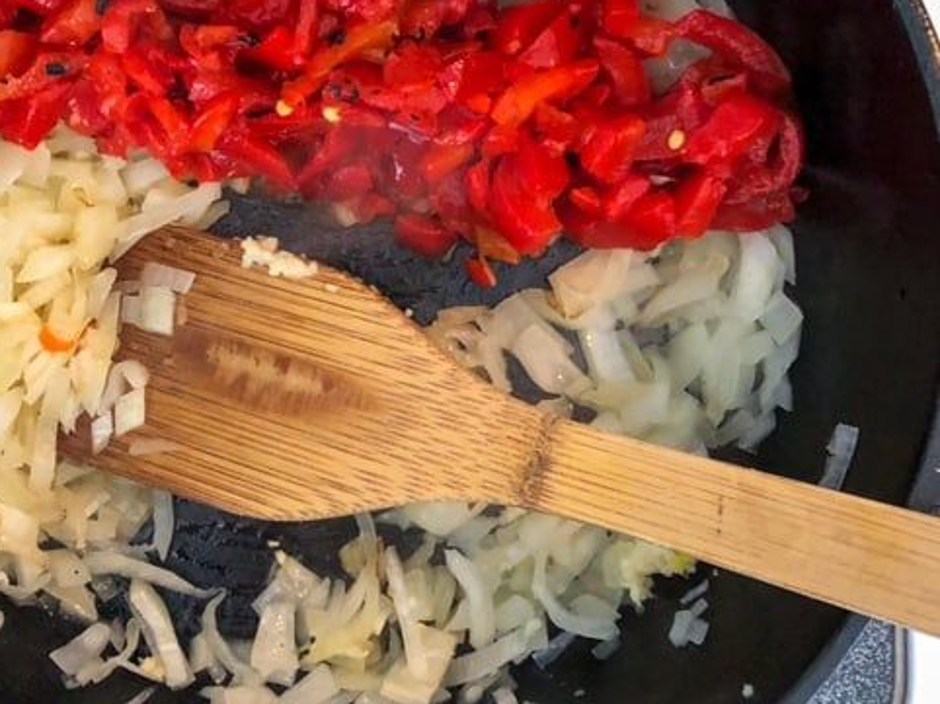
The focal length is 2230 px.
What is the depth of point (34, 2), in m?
0.517
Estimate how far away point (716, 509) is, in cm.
46.4
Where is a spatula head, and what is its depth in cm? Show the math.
Position in the image: (303, 394)
Endpoints: (119, 344), (521, 453)
Span in the image = sqrt((521 - 119)**2 + (453 - 344)**2) = 417 px
True span ~ 9.8 cm
Distance = focal length * true span / span in the image = 2230 * 9.8 / 417 = 52.4 cm
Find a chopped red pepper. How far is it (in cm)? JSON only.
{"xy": [369, 57], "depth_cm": 51.6}
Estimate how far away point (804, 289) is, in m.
0.533
